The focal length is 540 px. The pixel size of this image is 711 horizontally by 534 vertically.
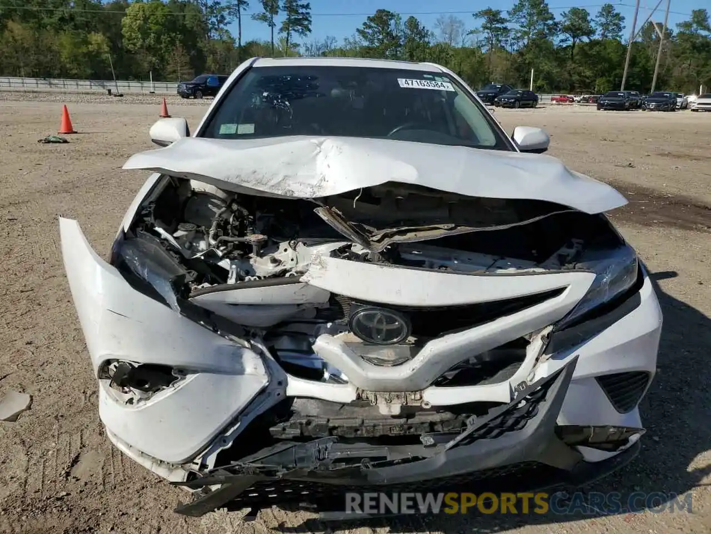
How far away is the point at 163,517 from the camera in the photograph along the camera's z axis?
214 cm

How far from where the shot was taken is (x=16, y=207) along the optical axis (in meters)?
6.33

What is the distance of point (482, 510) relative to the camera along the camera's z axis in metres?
2.25

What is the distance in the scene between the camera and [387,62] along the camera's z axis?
395 cm

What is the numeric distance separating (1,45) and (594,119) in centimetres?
5596

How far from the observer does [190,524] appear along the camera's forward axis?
212 cm

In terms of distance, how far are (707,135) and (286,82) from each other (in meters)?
20.2

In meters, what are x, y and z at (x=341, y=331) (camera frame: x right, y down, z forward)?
(-0.05, 0.24, 2.01)

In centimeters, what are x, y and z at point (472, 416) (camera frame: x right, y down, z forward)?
(39, 50, 182)

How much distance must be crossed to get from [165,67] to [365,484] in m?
73.5

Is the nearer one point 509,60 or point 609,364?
point 609,364

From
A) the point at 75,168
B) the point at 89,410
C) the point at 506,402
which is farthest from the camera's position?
the point at 75,168

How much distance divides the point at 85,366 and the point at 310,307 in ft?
6.12

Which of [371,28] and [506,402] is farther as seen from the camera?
[371,28]

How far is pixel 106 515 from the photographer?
2.14 metres

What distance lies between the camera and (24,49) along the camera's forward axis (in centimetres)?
5531

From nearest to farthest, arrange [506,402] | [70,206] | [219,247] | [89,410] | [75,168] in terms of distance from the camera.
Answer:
1. [506,402]
2. [219,247]
3. [89,410]
4. [70,206]
5. [75,168]

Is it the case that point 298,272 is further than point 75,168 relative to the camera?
No

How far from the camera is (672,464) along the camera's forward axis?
8.25 feet

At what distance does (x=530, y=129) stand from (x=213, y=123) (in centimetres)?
193

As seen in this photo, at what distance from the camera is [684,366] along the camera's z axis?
3293mm

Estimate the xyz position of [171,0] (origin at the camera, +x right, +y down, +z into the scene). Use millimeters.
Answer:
(-26084, -37729, 77188)

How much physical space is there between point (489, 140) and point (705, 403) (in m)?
1.88
